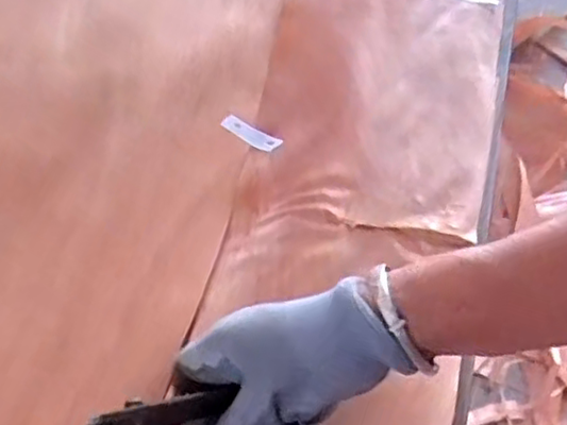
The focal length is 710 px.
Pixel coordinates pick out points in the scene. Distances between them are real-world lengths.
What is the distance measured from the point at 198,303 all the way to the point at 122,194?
97 millimetres

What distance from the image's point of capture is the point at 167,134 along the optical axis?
51.1 cm

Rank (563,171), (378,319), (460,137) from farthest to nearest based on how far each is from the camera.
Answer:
1. (563,171)
2. (460,137)
3. (378,319)

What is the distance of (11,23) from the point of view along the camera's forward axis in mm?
569

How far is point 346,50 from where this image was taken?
0.561 metres

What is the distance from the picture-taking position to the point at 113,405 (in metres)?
0.402

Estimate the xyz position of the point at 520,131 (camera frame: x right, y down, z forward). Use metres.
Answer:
(0.515, -0.177, 1.558)

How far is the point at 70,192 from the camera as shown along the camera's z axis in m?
0.471

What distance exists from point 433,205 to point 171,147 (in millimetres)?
189

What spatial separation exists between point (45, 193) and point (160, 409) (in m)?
0.181

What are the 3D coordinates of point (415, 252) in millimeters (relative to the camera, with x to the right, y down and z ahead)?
(88, 26, 474)

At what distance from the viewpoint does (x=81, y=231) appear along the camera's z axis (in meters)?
0.455

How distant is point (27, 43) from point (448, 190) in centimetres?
34.4

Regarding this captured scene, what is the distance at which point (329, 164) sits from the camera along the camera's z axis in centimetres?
48.9

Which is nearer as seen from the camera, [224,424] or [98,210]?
[224,424]

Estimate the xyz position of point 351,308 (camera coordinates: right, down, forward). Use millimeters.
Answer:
(32, 45, 335)

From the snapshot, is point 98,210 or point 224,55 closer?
point 98,210

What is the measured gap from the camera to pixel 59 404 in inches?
15.75

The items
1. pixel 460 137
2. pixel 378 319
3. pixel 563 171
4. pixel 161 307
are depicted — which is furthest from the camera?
pixel 563 171

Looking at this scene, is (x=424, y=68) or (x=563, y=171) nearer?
(x=424, y=68)

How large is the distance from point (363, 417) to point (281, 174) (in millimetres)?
173

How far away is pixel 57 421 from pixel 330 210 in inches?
8.33

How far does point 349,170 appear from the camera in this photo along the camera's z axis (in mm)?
489
